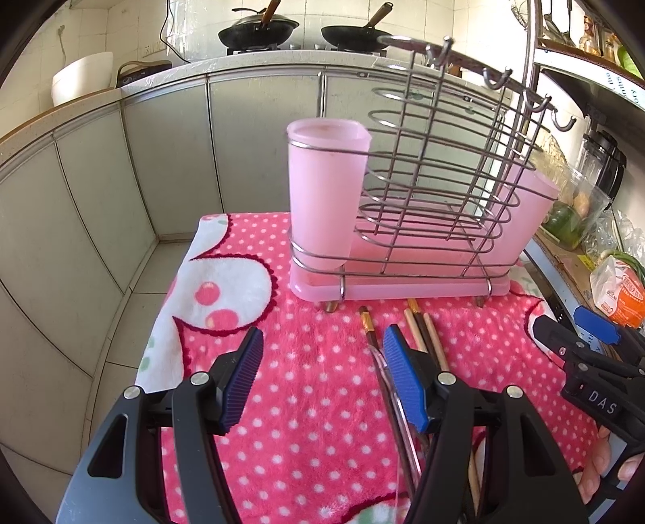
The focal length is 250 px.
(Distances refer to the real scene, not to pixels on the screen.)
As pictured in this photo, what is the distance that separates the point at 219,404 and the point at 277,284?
0.207m

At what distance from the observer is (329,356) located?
8.41 inches

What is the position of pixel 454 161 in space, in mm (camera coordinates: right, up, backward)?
(550, 438, -865)

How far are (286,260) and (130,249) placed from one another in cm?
89.1

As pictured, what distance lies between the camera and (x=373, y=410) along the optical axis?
0.178 metres

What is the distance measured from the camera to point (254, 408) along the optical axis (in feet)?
0.565

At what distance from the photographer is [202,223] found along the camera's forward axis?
1.119 feet

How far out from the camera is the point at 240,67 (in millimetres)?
570

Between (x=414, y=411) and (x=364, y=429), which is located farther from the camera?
(x=364, y=429)

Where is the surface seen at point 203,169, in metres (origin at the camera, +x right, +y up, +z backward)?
(-0.452, 0.366, -0.811)

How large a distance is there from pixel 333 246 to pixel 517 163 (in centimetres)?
17.5

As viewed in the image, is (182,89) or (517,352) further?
(182,89)

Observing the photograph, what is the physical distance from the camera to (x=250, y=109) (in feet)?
2.248

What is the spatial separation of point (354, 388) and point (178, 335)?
0.575 feet

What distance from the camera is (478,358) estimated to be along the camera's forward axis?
0.694 ft

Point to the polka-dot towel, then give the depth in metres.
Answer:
[315,403], 0.180 metres

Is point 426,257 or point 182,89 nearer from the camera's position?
point 426,257

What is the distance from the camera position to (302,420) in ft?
0.553

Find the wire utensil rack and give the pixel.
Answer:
[419,210]
